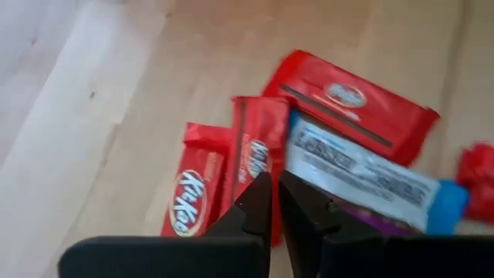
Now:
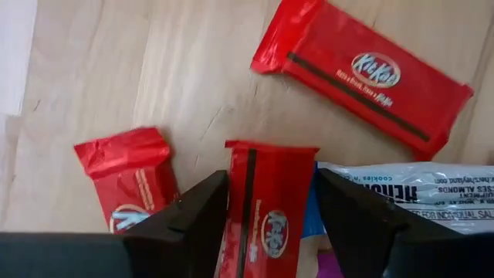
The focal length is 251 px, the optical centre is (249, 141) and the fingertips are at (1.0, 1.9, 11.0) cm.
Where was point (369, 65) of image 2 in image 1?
[340, 92]
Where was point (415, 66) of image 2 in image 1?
[378, 93]
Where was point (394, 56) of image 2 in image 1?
[360, 86]
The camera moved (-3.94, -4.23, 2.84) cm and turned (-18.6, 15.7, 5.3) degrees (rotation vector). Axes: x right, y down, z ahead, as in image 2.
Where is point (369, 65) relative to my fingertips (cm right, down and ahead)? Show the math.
In image 1: (340, 92)
Lens distortion: small
Corrected for the turn = (340, 92) rotated by (18.6, -15.7, -5.3) degrees = (265, -2)
Shift in x = 265 − 369 = -104 px
Pixels from centre = 265 − 249 = 16 px
Depth = (focal length × move right − pixels from centre × move ahead) / shift = (251 × (-3.94) − 16 × 2.84) / (-104) = (-988.94 − 45.44) / (-104) = -1034.38 / (-104) = 9.9 cm
Right of the camera = (x − centre x) × depth / focal length = (369 − 249) × 9.9 / 251 = 4.7 cm
Down from the camera = (y − centre y) × depth / focal length = (65 − 141) × 9.9 / 251 = -3.0 cm
Offset = (right, down, depth) − fingertips = (4.7, -3.0, 9.9) − (1.0, 1.9, 11.0) = (3.7, -4.9, -1.1) cm
If I closed now, would that point be between the fingertips? no
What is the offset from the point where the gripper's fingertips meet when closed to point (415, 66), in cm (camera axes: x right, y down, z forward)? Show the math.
In image 1: (378, 93)
Lens distortion: small
Corrected for the turn = (378, 93) rotated by (18.6, -15.7, -5.3) degrees = (301, -1)
Shift in x = 301 − 415 = -114 px
Pixels from centre = 301 − 249 = 52 px
Depth = (focal length × move right − pixels from centre × move ahead) / shift = (251 × (-3.94) − 52 × 2.84) / (-114) = (-988.94 − 147.68) / (-114) = -1136.62 / (-114) = 10.0 cm
Right of the camera = (x − centre x) × depth / focal length = (415 − 249) × 10.0 / 251 = 6.6 cm
Down from the camera = (y − centre y) × depth / focal length = (66 − 141) × 10.0 / 251 = -3.0 cm
Offset = (right, down, depth) − fingertips = (6.6, -3.0, 10.0) − (1.0, 1.9, 11.0) = (5.6, -4.9, -1.0) cm
If I closed now, would that point be between the fingertips? no
